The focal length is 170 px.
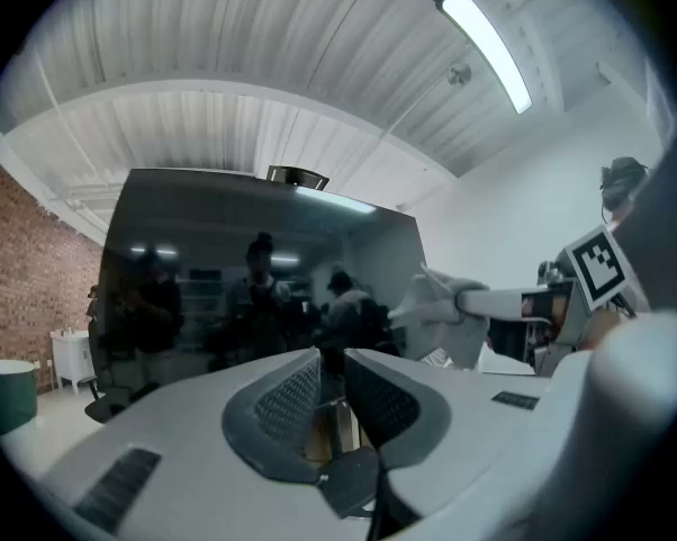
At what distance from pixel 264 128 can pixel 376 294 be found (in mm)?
1903

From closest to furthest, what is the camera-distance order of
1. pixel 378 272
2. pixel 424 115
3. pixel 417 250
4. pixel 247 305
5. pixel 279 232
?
pixel 247 305 < pixel 279 232 < pixel 378 272 < pixel 417 250 < pixel 424 115

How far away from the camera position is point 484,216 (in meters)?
1.909

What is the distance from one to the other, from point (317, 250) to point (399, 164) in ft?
7.391

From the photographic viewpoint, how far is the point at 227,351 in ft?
1.222

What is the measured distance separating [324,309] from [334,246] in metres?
0.229

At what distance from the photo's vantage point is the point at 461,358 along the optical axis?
0.540 feet

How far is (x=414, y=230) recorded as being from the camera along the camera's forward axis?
3.092ft

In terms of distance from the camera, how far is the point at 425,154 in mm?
1813

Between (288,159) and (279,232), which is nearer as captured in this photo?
(279,232)

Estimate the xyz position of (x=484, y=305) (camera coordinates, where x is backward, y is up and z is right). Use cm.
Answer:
(-15.1, -4.0, 15.8)

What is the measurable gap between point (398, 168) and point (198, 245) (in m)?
2.575

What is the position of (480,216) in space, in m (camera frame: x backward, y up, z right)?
(-1.954, 0.746, 2.044)

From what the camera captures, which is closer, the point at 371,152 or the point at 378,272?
the point at 378,272

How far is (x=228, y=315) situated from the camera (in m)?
0.391

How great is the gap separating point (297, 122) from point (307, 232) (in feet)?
5.189

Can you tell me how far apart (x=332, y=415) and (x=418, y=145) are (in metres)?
2.695

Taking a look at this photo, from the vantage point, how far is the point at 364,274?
665 millimetres

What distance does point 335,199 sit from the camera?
0.667m

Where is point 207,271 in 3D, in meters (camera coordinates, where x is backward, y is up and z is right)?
(-0.381, -0.007, -0.346)

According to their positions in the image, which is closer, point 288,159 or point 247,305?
point 247,305

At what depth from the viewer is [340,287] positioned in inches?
23.24

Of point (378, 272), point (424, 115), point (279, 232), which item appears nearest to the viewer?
point (279, 232)
